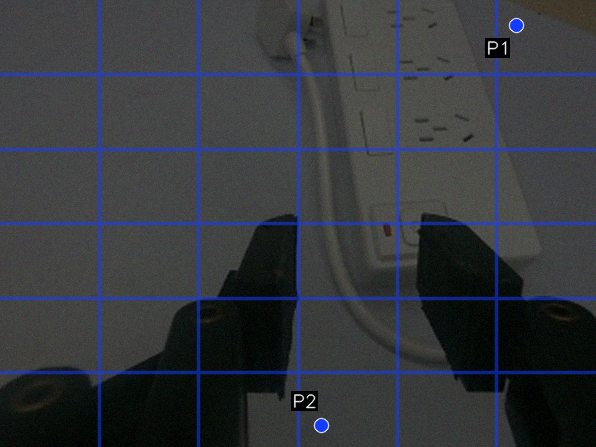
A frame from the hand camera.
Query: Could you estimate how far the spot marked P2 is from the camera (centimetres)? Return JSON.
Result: {"result_cm": 17.7}
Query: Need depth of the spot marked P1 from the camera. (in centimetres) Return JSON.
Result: {"result_cm": 28.5}
